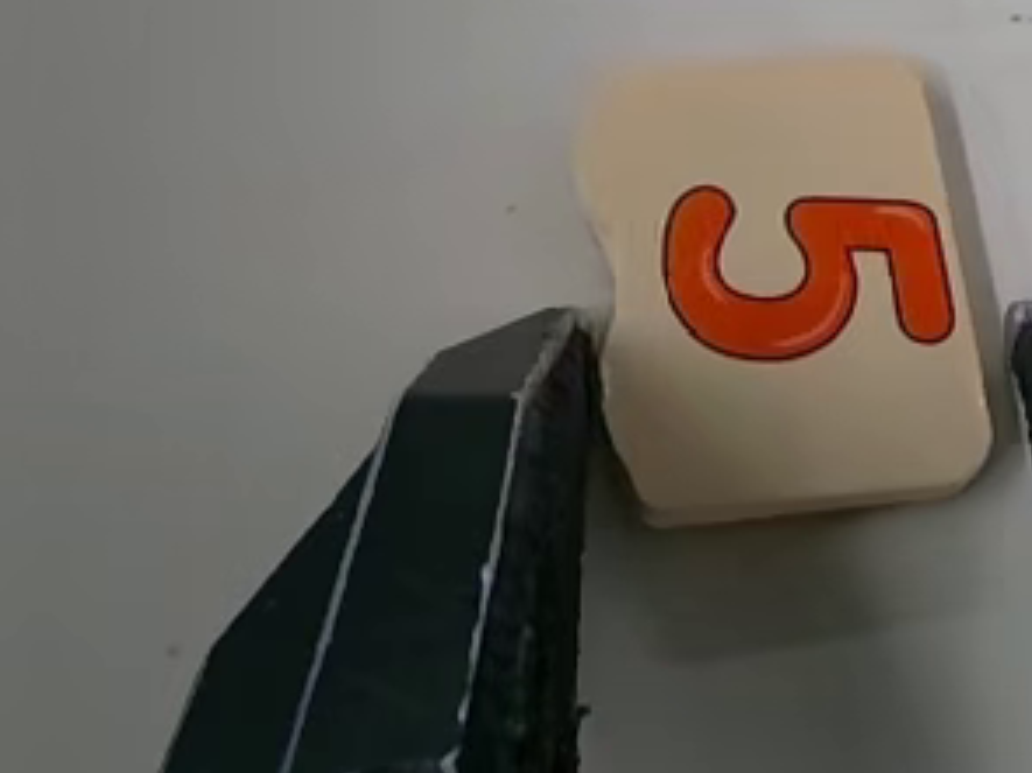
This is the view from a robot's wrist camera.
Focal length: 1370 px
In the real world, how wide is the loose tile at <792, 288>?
2.6 cm
